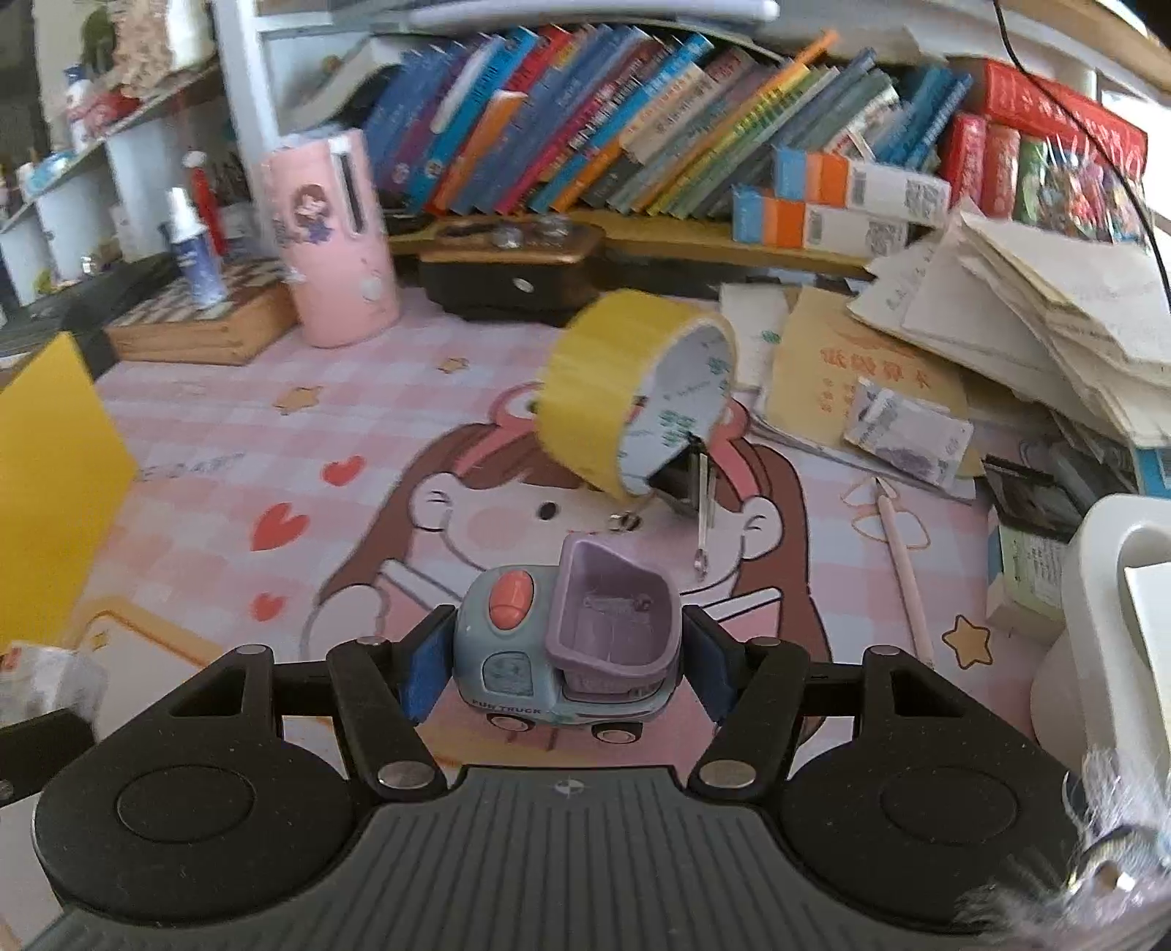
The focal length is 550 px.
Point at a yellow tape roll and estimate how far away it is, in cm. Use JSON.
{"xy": [623, 388], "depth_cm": 19.5}
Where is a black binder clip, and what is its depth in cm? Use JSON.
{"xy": [681, 476], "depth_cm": 20.1}
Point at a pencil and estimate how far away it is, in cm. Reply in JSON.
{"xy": [904, 564], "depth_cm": 19.8}
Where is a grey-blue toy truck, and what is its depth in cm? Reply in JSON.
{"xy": [571, 644], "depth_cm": 11.2}
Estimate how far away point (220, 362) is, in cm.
40.0
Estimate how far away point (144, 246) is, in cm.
62.6
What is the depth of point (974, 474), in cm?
22.6
